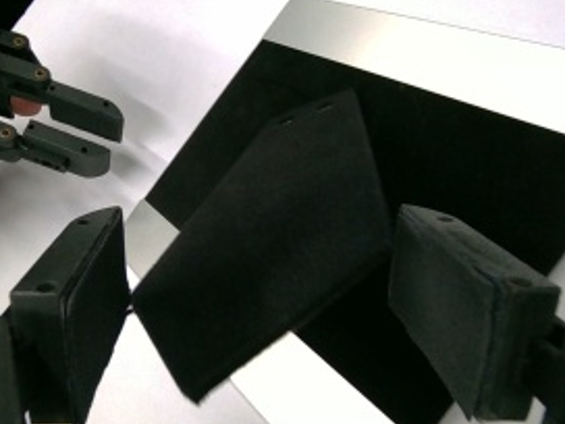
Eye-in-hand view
In terms of distance to the camera, which is greater: the spot at pixel (522, 387) or the spot at pixel (177, 73)?
spot at pixel (177, 73)
Next: the spot at pixel (84, 34) or the spot at pixel (308, 53), which is closer to the camera?
spot at pixel (308, 53)
Less than 11 centimeters from the camera: is that where the spot at pixel (142, 200) is?
No
